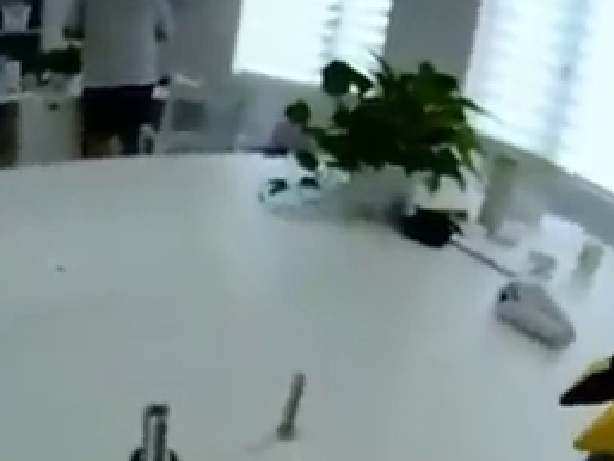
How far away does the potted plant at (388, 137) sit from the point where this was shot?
1.01 m

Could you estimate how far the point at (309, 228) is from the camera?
0.94 m

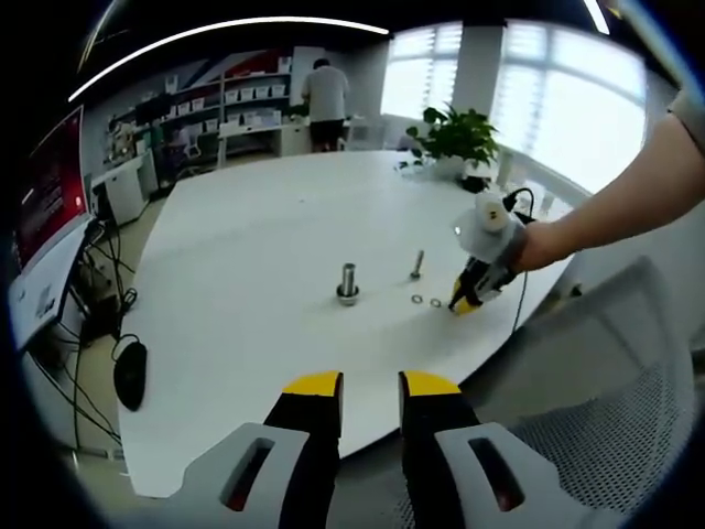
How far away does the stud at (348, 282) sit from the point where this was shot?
0.33 m

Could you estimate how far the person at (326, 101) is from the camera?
2.11 m

